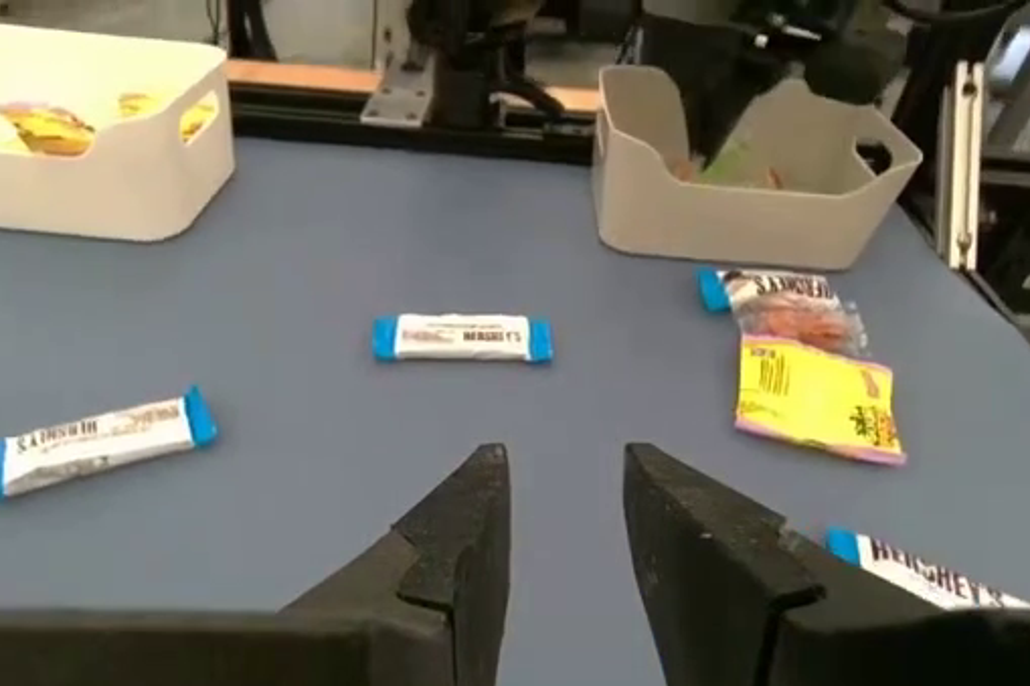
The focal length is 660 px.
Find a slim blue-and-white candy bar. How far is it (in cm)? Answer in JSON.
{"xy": [67, 452], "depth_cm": 27.0}
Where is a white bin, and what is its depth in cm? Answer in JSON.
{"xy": [130, 191], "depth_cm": 38.3}
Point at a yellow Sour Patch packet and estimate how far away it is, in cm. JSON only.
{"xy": [814, 401], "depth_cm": 32.6}
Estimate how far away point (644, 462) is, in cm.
9.6
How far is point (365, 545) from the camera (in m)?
0.26
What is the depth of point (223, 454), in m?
0.29
